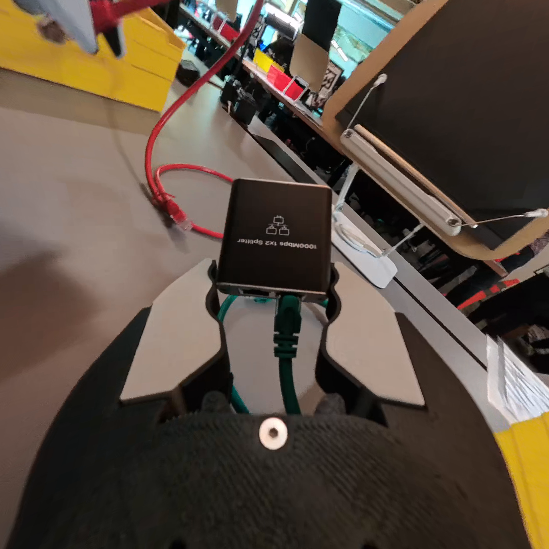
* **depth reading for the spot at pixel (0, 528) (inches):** 3.3
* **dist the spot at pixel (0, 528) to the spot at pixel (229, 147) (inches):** 19.9
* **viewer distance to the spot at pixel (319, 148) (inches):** 69.0
